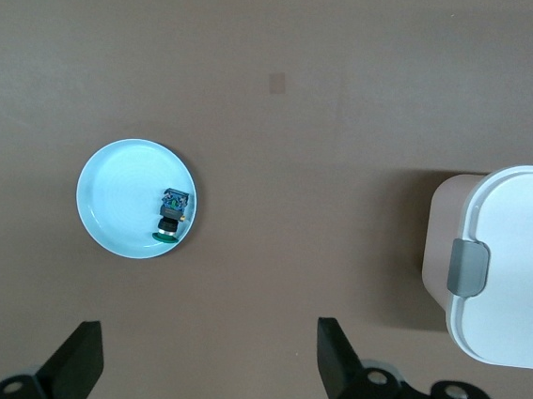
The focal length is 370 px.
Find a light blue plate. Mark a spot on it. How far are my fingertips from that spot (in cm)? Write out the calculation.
Where the fingertips would meet: pixel (212, 325), depth ≈ 16.4 cm
Light blue plate: pixel (126, 176), depth ≈ 56.1 cm
Forward = object depth − fingertip depth = 56.1 − 16.4 = 39.7 cm
Right of the fingertips ≈ -15.7 cm
Down from the fingertips ≈ -8.0 cm
Straight-line distance = √(forward² + right² + down²) = √(39.7² + (-15.7)² + (-8.0)²) = 43.4 cm
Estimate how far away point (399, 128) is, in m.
0.534
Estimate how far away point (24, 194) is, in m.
0.577
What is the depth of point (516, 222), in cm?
39.6
